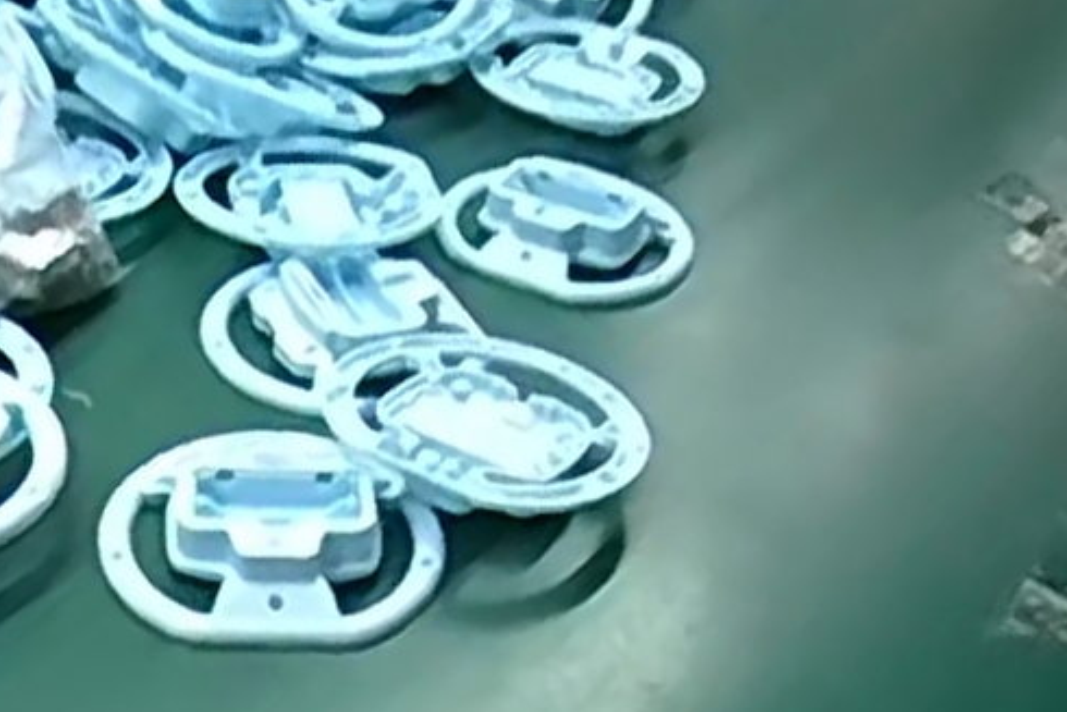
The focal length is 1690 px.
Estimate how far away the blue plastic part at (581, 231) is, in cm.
67.1
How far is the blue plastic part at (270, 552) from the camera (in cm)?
50.6
